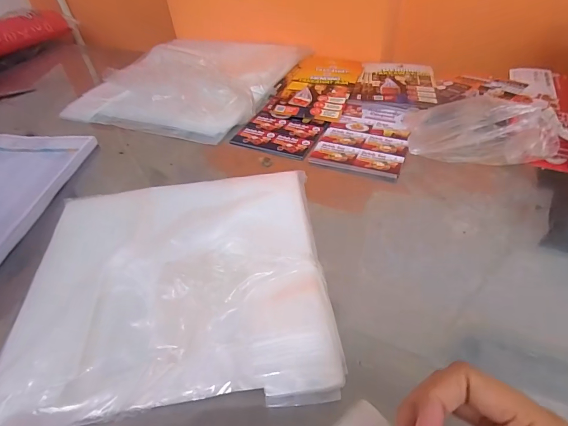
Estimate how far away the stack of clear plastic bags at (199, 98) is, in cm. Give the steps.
Endpoints: (61, 117), (308, 51)
Real size ≈ 44.0 cm
Apparent size = √((308 - 61)² + (117 - 51)²) = 256 px
Focal length ≈ 350 px
Distance = focal length × real size / apparent size = 350 × 44.0 / 256 = 60.2 cm
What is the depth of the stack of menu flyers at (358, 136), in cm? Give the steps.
Endpoints: (311, 150), (408, 150)
Real size ≈ 12.9 cm
Apparent size = 408 - 311 = 97 px
Distance = focal length × real size / apparent size = 350 × 12.9 / 97 = 46.5 cm
